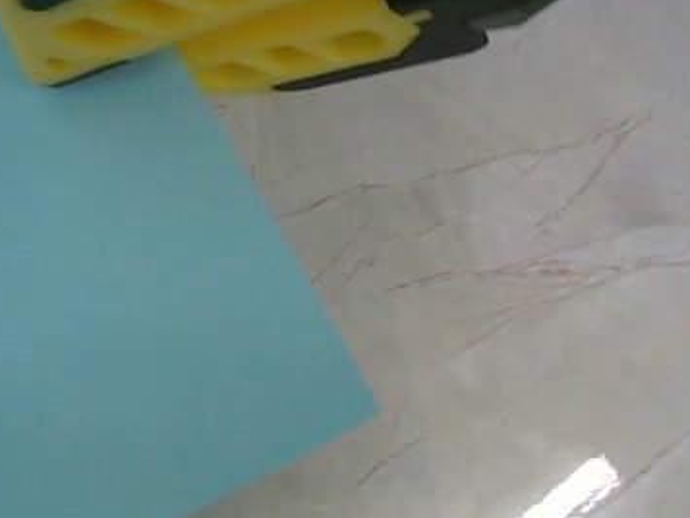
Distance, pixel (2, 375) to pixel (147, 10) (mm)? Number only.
67

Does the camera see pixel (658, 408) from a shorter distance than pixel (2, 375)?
No

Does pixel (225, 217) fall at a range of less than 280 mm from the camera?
Yes

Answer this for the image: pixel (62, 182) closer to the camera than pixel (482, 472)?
Yes

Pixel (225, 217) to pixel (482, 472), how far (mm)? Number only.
90

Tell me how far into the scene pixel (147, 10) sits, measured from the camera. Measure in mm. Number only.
101

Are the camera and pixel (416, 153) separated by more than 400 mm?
No

